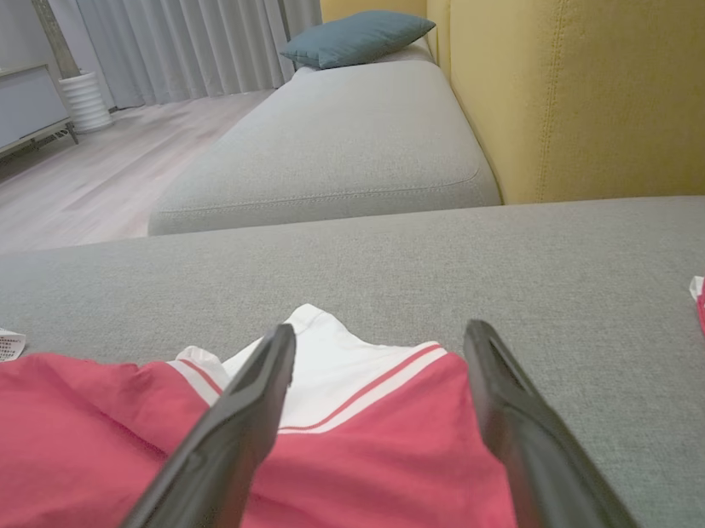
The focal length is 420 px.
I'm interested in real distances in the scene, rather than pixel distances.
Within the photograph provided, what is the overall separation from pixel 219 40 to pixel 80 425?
13.168 feet

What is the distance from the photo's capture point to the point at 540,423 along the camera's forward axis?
0.243 ft

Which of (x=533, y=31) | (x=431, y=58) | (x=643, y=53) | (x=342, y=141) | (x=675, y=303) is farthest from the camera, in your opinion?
(x=431, y=58)

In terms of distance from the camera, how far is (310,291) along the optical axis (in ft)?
1.08

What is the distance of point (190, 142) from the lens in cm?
251.6

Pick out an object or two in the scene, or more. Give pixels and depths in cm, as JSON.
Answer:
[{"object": "blue pillow", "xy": [357, 37], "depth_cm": 161.4}, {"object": "yellow backrest", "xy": [638, 71], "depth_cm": 44.8}]

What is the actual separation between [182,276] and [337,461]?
0.28 metres

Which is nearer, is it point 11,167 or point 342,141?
point 342,141

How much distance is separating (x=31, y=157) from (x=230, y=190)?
9.542 ft

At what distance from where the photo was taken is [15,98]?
8.329 ft

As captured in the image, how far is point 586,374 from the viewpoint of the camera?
22.2 centimetres

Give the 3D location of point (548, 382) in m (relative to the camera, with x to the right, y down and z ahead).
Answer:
(0.108, 0.065, 0.221)

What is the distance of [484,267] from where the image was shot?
1.061 feet

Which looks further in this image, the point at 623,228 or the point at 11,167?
the point at 11,167

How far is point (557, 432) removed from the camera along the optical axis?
0.235 feet

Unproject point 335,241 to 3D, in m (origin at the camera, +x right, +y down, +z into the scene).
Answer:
(-0.016, -0.021, 0.405)

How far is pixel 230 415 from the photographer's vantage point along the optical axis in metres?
0.08

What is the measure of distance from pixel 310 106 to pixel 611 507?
1048 mm
